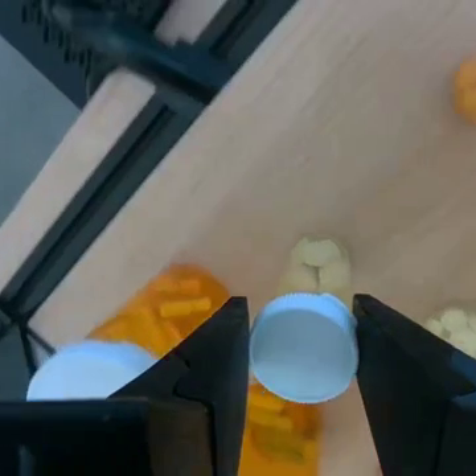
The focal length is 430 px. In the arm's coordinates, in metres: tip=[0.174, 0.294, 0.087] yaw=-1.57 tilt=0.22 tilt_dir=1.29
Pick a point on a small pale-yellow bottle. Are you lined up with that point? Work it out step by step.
Small pale-yellow bottle: pixel (319, 265)
Spot straight below the gripper: (297, 316)
Gap right in the image ≈ 0.002 m
Gap up in the image ≈ -0.002 m
Image right, in the arm's axes = (cos(yaw), sin(yaw)) = (cos(-1.57), sin(-1.57)) = (0.001, -1.000)
Image up, in the arm's axes = (-sin(yaw), cos(yaw)) = (1.000, 0.001)
Move = gap right × image right + gap up × image up = 0.002 × (0.001, -1.000) + (-0.002) × (1.000, 0.001) = (-0.002, -0.002) m
Target = tip + move = (0.174, 0.294) + (-0.002, -0.002) = (0.172, 0.292) m
Distance to move = √((-0.002)² + (-0.002)²) = 0.003 m
Lined up (within 0.02 m)? 0.003 < 0.02, so yes
